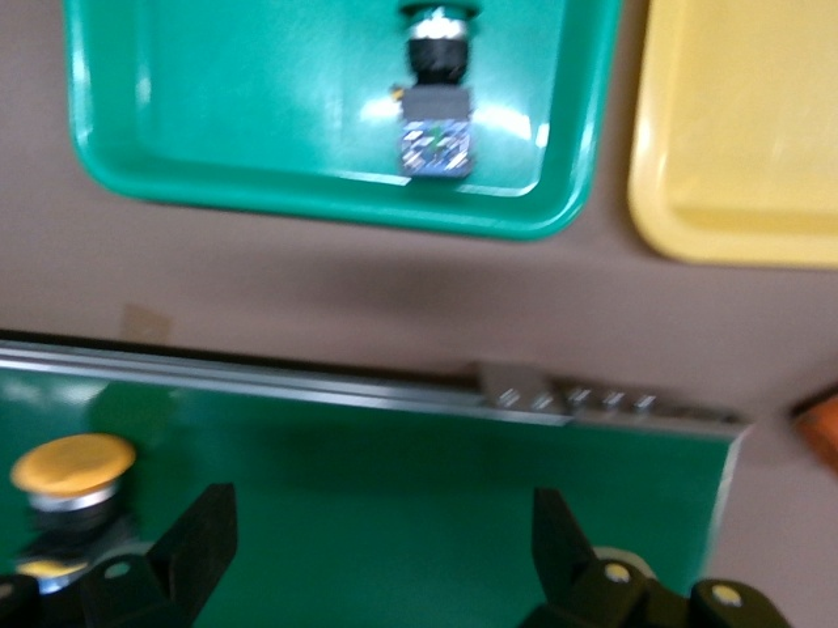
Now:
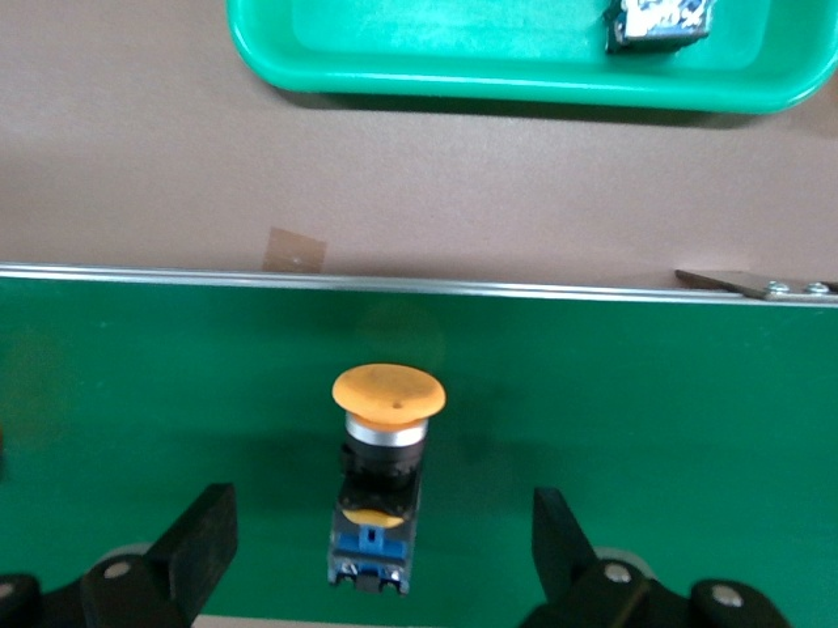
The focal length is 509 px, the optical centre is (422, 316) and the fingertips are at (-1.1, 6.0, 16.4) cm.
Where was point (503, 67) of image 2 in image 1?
[310, 185]
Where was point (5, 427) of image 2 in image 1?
out of view
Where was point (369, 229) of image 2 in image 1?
[209, 310]
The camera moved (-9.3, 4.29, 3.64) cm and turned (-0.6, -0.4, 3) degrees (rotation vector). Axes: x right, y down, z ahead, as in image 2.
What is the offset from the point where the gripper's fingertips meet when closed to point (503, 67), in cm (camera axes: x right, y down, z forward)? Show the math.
Same point in image 1: (310, 185)
Lens distortion: small
Corrected for the turn = (310, 185) rotated by (0.6, 0.4, -3) degrees = (307, 185)
Parallax in x = 307 - 503 = -196 px
Pixels from centre = 307 - 422 = -115 px
Depth = (focal length * move right - pixels from centre * move ahead) / parallax = (509 * (-9.3) - (-115) * 3.64) / (-196) = (-4733.7 - (-418.6)) / (-196) = -4315.1 / (-196) = 22.0 cm
Right of the camera = (x - centre x) * depth / focal length = (503 - 422) * 22.0 / 509 = 3.5 cm
Down from the camera = (y - centre y) * depth / focal length = (67 - 316) * 22.0 / 509 = -10.8 cm
Offset = (right, down, depth) - fingertips = (3.5, -10.8, 22.0) - (-1.1, 6.0, 16.4) = (4.6, -16.8, 5.6) cm
If I closed now, would that point be between the fingertips? no
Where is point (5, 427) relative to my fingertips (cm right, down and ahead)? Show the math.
Same point in image 1: out of view, so can't triangulate
Depth: about 20.6 cm
Right of the camera: about -17.1 cm
Down from the camera: about 4.5 cm
Offset = (right, down, depth) - fingertips = (-17.1, 4.5, 20.6) - (-1.1, 6.0, 16.4) = (-16.0, -1.5, 4.2) cm
If I closed now, would that point be between the fingertips? no
